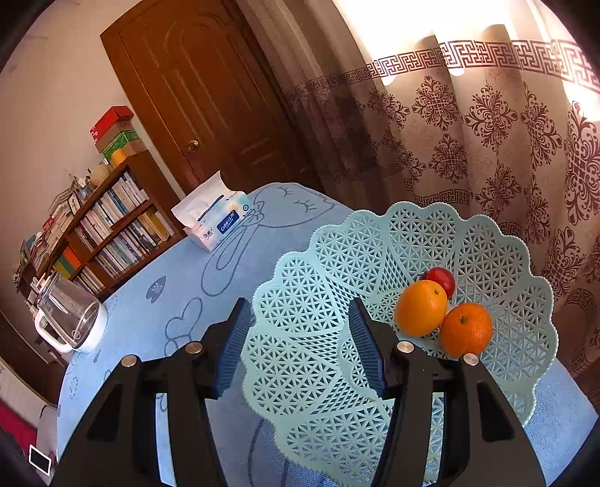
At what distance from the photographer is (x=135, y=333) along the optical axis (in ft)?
1.022

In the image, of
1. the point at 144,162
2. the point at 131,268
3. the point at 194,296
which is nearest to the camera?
the point at 194,296

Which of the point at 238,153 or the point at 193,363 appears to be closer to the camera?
the point at 193,363

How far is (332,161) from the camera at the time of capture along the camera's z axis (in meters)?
0.929

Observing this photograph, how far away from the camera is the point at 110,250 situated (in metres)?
1.168

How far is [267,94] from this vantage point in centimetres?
106.6

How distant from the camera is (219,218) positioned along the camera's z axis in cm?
40.5

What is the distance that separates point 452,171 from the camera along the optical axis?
51.8cm

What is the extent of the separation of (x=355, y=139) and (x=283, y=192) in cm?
54.6

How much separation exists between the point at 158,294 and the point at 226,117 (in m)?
1.089

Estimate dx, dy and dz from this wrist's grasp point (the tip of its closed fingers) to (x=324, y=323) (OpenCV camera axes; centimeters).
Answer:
(2.2, 3.1, 6.1)

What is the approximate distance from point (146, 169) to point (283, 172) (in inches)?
31.60

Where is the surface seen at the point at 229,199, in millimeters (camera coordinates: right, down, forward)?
(-130, -89, 423)

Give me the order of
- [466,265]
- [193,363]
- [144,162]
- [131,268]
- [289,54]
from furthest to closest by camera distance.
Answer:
[131,268]
[144,162]
[289,54]
[466,265]
[193,363]

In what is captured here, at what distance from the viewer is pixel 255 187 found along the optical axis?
1335mm

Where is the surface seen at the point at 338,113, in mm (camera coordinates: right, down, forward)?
(156, -501, 763)

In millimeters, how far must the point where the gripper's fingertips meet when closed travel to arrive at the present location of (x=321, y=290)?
78

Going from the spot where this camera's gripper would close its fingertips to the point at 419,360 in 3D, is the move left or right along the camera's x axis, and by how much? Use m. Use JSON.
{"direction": "right", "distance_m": 0.041}

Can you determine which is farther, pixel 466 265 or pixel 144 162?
pixel 144 162

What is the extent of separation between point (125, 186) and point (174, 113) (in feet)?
1.627

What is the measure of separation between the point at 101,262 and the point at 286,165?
57.30 inches

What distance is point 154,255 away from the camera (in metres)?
1.207

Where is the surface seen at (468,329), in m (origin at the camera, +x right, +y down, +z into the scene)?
(0.108, 0.053, 0.109)

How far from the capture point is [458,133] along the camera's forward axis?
431 millimetres

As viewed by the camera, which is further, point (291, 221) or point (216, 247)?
point (216, 247)

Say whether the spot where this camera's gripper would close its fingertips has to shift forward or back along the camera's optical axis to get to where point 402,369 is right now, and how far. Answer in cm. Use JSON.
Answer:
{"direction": "back", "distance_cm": 6.3}

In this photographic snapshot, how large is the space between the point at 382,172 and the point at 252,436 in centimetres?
95.3
